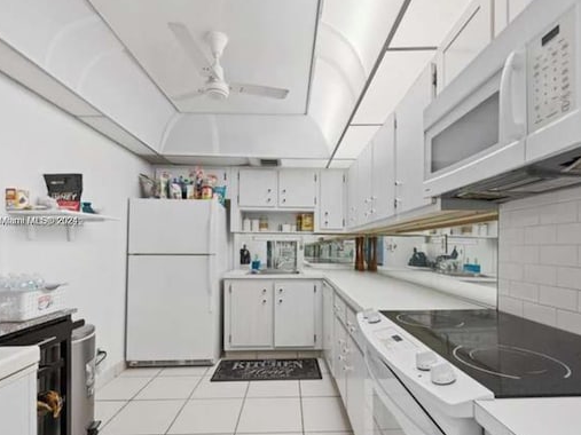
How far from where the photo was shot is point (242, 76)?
2772 millimetres

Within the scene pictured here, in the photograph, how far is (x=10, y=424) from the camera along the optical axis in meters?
1.14

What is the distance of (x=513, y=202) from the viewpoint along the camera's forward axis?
1649 mm

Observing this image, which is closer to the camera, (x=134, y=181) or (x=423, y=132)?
(x=423, y=132)

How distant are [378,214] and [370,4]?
135 centimetres

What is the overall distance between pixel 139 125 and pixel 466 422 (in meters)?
3.11

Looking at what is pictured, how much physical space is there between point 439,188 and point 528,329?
649 mm

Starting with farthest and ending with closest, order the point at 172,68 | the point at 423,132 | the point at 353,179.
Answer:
1. the point at 353,179
2. the point at 172,68
3. the point at 423,132

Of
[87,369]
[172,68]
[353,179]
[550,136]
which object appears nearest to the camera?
[550,136]

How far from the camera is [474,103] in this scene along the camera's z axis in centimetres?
119

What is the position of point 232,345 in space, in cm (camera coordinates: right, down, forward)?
(-60, 131, 374)

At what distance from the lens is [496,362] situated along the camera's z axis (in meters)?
0.99

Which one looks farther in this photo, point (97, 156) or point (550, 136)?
point (97, 156)

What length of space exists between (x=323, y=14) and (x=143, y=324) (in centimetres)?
304

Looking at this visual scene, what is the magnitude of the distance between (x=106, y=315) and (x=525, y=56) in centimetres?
335

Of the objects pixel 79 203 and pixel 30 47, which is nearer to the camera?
pixel 30 47

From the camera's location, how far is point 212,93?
2336 mm

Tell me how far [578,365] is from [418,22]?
1.42m

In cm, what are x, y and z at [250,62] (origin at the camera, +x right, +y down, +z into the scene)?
(-28, -109, 257)

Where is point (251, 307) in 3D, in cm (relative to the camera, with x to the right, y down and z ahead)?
(-40, 94, 378)

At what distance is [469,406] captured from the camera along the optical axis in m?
0.74

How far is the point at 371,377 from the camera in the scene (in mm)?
1464

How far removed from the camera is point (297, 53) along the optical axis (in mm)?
2413
